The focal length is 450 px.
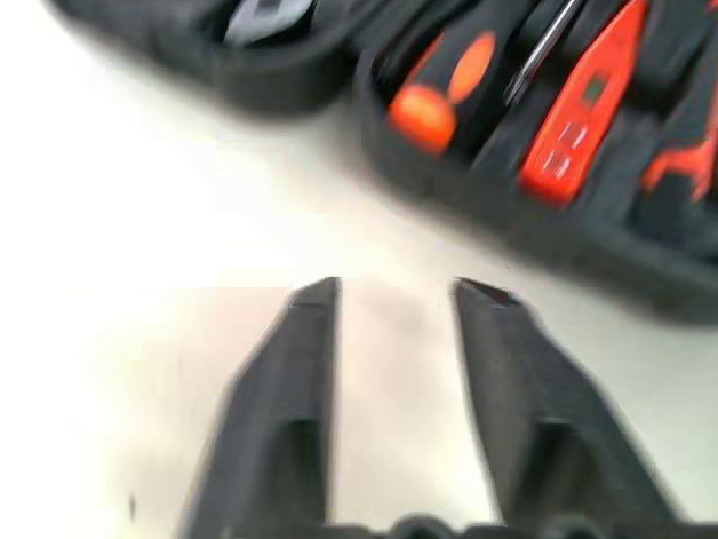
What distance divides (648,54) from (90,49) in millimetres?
191

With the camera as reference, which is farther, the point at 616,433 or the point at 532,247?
the point at 532,247

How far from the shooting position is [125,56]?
16.0 centimetres

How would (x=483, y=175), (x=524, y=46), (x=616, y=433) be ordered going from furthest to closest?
(x=524, y=46) → (x=483, y=175) → (x=616, y=433)

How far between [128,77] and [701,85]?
18.6cm

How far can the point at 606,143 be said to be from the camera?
126 mm

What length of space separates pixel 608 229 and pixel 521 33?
0.074m

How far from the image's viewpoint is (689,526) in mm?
47

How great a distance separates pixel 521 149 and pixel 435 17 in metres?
0.055

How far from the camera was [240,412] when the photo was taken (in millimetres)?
62

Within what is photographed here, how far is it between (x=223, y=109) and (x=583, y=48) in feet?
0.396

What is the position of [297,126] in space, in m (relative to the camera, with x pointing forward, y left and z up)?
(0.149, 0.020, 0.047)

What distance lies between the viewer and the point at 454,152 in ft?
0.421

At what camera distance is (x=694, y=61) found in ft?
0.469

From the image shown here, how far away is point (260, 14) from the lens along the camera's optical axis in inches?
5.62

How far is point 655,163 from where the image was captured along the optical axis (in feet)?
0.414

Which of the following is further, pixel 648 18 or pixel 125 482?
pixel 648 18

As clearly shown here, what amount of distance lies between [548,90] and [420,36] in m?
0.043

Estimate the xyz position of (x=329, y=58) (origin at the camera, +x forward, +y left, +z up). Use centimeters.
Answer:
(13.8, 0.9, 6.5)

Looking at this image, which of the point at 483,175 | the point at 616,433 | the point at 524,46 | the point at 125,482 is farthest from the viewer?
the point at 524,46

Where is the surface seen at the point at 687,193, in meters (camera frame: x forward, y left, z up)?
(0.121, -0.090, 0.021)

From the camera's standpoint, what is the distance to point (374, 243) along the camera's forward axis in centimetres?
13.0

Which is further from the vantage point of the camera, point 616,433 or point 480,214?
point 480,214
